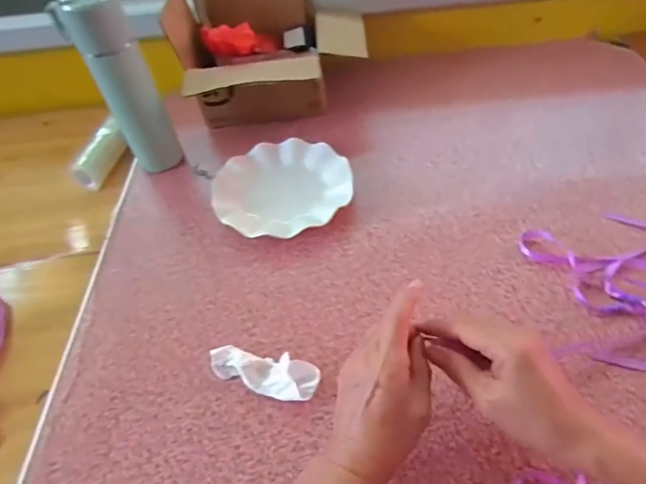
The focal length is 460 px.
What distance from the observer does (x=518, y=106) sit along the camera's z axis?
71.5 cm

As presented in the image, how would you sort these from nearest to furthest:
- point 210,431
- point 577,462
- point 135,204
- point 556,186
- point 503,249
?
point 577,462 → point 210,431 → point 503,249 → point 556,186 → point 135,204

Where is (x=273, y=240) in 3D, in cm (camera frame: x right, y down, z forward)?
(-6.0, -0.2, 57.4)

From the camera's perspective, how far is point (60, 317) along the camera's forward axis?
59.4 centimetres

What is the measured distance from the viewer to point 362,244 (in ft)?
1.84

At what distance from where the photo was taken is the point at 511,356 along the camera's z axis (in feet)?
1.10

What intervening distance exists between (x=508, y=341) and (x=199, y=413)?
0.29 m

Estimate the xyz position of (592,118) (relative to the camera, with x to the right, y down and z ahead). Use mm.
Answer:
(401, -183, 673)

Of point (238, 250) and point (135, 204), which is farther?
point (135, 204)

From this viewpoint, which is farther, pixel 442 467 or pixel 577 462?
pixel 442 467

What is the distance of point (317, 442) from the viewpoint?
41.7cm

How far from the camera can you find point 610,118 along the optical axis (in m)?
0.67

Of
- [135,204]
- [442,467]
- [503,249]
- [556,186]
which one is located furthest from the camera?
[135,204]

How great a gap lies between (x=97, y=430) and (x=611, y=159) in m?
0.69

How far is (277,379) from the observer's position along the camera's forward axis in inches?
17.75

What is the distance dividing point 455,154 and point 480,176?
5.5 centimetres

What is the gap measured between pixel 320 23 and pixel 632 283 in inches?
22.22

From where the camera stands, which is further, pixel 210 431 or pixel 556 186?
pixel 556 186

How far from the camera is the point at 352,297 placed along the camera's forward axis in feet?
1.68

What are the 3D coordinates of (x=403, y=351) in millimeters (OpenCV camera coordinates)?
(62, 84, 352)

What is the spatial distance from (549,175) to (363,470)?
18.12 inches

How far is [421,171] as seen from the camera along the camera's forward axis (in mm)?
638

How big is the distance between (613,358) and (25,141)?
92.5 centimetres
